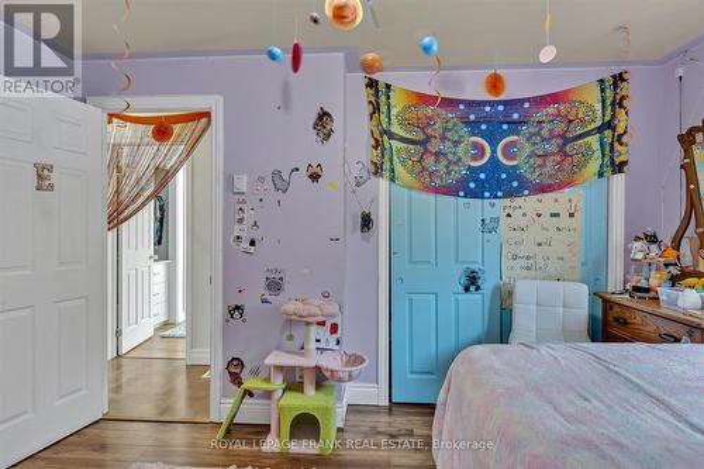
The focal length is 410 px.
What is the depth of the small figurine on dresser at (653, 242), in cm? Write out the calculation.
Edge pixels: (648, 228), (658, 256)
Actual size ≈ 20.2 cm
Apparent size = √((658 − 648)² + (256 − 228)²) = 30 px
Depth = focal length × actual size ÷ apparent size = 410 × 20.2 ÷ 30 = 276.1 cm
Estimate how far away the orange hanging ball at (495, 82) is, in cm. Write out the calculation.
Edge pixels: (495, 71), (495, 97)
Actual size ≈ 14.9 cm
Apparent size = 97 − 71 = 26 px
Depth = focal length × actual size ÷ apparent size = 410 × 14.9 ÷ 26 = 235.0 cm
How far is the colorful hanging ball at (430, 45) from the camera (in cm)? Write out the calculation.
Edge pixels: (430, 35), (430, 57)
Actual size ≈ 8.5 cm
Apparent size = 57 − 35 = 22 px
Depth = focal length × actual size ÷ apparent size = 410 × 8.5 ÷ 22 = 158.4 cm
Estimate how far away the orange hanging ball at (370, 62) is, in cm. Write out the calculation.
Edge pixels: (360, 63), (383, 63)
Actual size ≈ 10.8 cm
Apparent size = 383 − 360 = 23 px
Depth = focal length × actual size ÷ apparent size = 410 × 10.8 ÷ 23 = 192.5 cm
